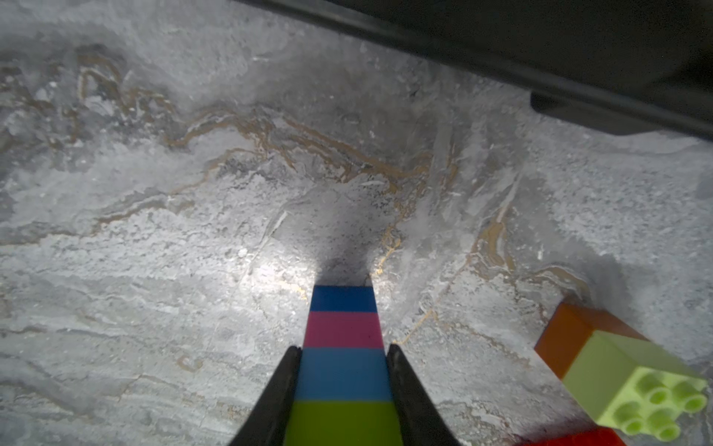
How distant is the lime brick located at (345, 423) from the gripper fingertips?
That's about 3.0 cm.
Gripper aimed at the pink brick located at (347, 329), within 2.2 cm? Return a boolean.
true
